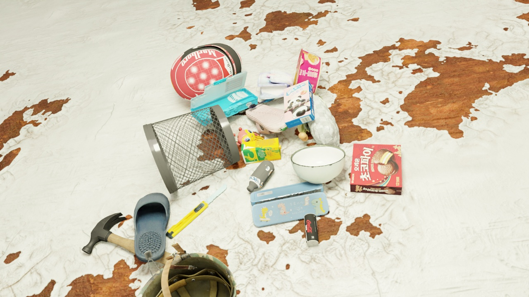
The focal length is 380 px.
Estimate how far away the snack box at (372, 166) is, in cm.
106.8
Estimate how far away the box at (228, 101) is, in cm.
129.2
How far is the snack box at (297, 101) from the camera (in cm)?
116.8
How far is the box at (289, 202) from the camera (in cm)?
104.2
